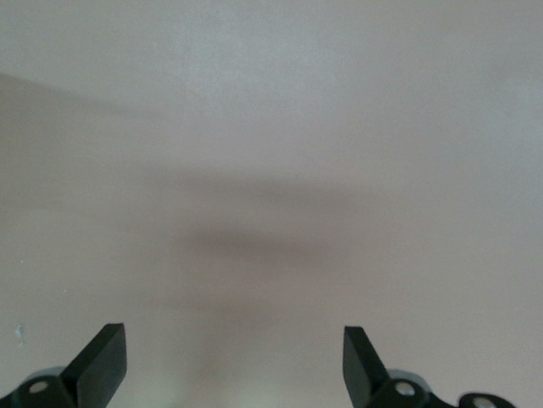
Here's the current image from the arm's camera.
estimated depth of point x=138, y=366: 614 millimetres
distance camera to point x=95, y=344: 129 millimetres
lens-to-point x=477, y=173 distance: 562 millimetres
depth order point x=535, y=370 vs point x=445, y=126 - farther: Point x=535, y=370
measured depth of point x=12, y=253: 554 millimetres
point x=431, y=223 camera depth: 578 millimetres
